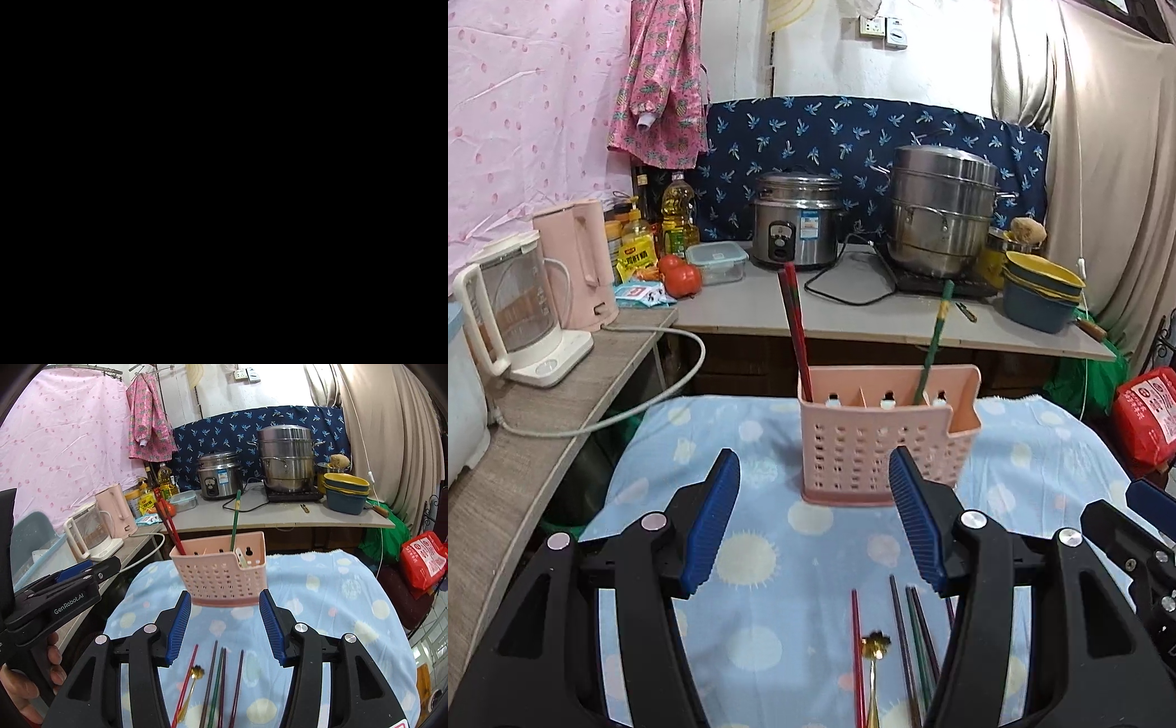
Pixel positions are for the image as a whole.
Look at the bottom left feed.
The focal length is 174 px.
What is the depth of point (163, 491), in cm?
100.1
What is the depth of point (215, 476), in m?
0.85
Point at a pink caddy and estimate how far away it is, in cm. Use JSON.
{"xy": [221, 572], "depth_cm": 33.3}
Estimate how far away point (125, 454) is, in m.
0.89
